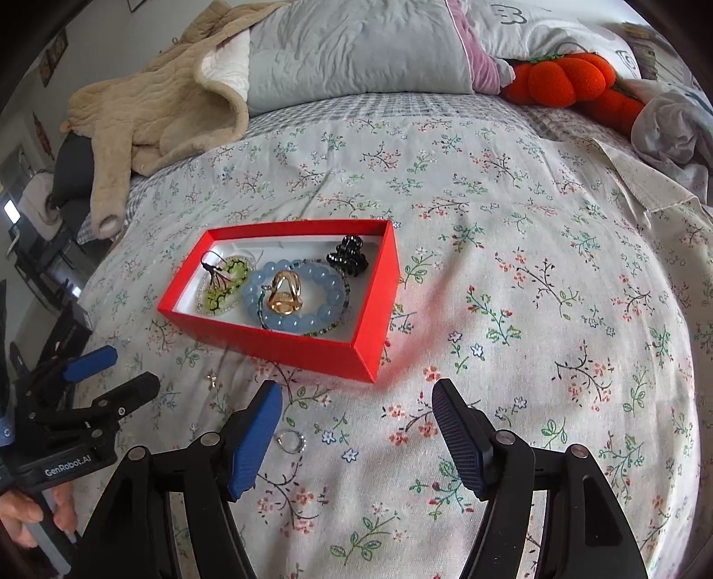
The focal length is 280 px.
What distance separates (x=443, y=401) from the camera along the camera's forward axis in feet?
0.321

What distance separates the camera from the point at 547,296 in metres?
0.180

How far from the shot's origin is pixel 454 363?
167 millimetres

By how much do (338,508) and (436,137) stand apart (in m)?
0.425

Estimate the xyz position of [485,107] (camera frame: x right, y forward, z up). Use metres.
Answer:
(0.254, 0.385, 0.407)

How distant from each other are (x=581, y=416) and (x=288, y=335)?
0.623ft

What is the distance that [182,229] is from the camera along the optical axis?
359 mm

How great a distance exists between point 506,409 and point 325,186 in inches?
12.33

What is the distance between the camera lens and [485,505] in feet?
0.386

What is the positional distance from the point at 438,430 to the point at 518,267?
147 mm

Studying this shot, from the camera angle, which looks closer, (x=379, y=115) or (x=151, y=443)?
(x=151, y=443)

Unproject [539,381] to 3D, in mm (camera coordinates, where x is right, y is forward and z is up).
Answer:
(121, 149, -45)

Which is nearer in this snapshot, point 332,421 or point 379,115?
point 332,421

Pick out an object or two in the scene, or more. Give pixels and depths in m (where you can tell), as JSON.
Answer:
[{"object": "green bead bracelet", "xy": [224, 280]}, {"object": "beige fleece jacket", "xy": [156, 112]}, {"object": "silver ring", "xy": [291, 442]}, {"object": "red box", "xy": [284, 342], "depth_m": 0.147}, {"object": "orange plush pumpkin", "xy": [565, 80]}, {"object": "blue bead bracelet", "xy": [312, 316]}]

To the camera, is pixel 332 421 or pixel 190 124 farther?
pixel 190 124

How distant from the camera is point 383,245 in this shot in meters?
0.159

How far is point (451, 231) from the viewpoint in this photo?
0.234 meters

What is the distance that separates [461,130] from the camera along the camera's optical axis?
31.2 centimetres
